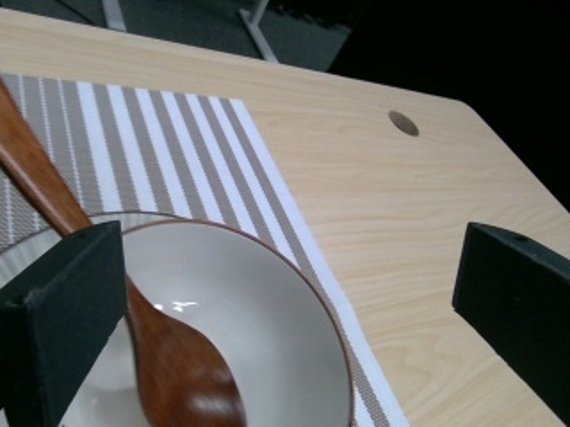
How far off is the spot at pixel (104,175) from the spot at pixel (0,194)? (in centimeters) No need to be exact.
about 6 centimeters
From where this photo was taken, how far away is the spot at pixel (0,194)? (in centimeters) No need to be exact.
about 21 centimeters
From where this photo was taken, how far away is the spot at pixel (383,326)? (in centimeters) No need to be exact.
about 29 centimeters
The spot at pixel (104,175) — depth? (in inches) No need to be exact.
about 10 inches
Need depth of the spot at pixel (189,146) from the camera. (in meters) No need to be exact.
about 0.31 meters
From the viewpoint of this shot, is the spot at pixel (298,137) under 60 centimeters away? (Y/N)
Y
